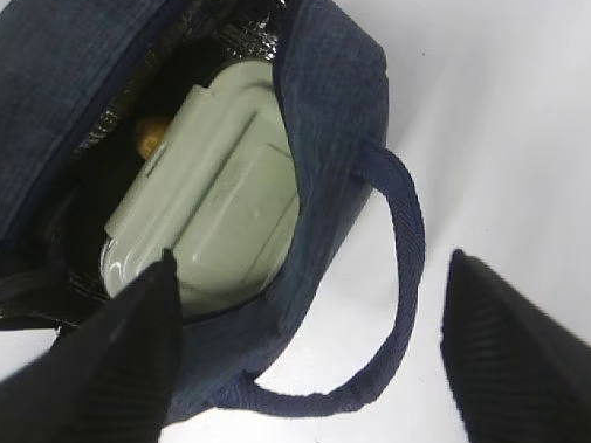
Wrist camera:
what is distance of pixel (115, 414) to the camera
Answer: About 88 millimeters.
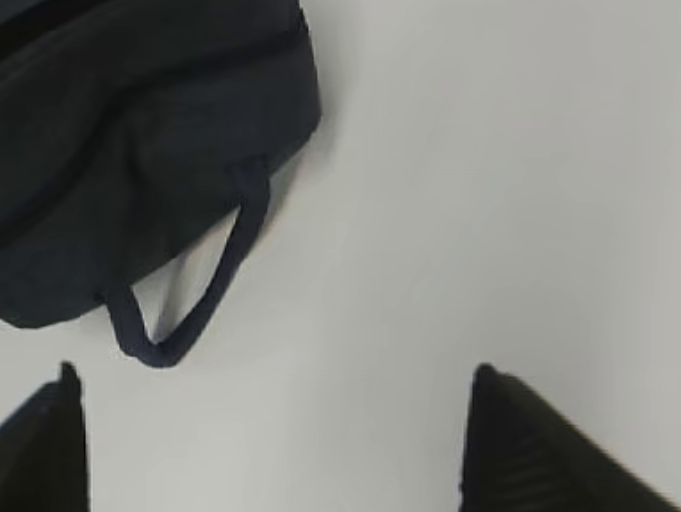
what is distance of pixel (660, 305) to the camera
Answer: About 515 millimeters.
